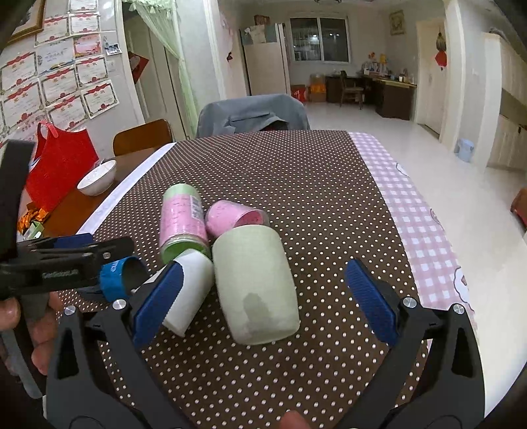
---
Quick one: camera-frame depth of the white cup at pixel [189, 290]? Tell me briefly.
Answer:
The depth is 182 mm.
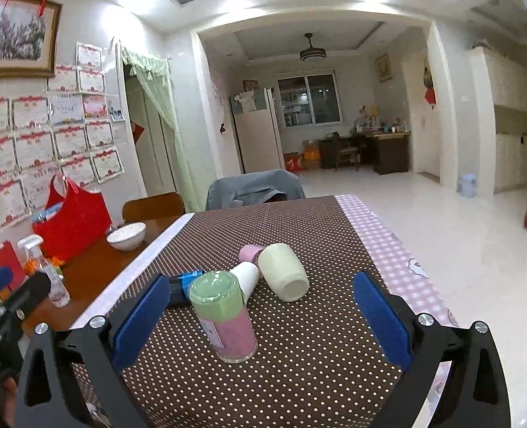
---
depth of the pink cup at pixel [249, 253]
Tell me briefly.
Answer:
487 mm or so.
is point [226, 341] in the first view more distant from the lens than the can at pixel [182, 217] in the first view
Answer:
no
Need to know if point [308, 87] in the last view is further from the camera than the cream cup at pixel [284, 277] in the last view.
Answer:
yes
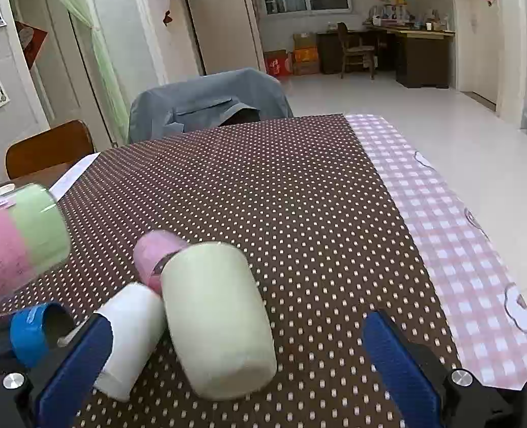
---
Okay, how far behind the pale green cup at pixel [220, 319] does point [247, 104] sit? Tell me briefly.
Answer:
Roughly 678 mm.
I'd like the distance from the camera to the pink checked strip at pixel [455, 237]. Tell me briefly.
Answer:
306 mm from the camera.
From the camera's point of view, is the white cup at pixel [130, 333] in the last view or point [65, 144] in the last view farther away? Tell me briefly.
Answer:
The farther one is point [65, 144] in the last view.
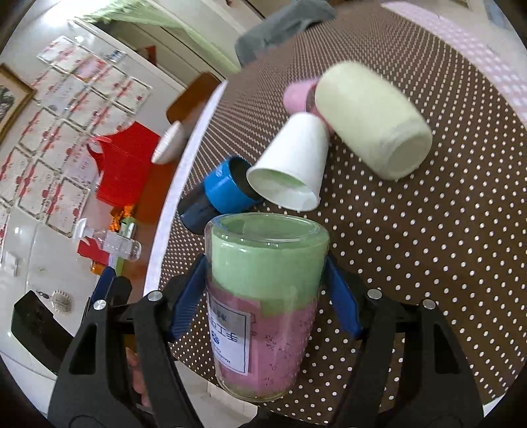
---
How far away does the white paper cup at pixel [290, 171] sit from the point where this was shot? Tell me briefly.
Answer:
Somewhere near 159 mm.
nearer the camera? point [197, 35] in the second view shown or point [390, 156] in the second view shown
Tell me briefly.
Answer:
That's point [197, 35] in the second view shown.
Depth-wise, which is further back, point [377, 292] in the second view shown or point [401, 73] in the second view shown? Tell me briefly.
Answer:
Farther: point [401, 73] in the second view shown
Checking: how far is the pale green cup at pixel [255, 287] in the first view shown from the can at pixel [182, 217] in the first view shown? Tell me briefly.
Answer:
That's roughly 143 mm.
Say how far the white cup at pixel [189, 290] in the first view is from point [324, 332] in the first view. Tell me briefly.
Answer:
roughly 144 mm
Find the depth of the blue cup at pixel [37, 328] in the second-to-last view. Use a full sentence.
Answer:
The blue cup at pixel [37, 328] in the second-to-last view sits about 204 mm away.
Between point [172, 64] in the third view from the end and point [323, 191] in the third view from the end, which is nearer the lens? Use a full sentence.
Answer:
The closer one is point [172, 64] in the third view from the end.
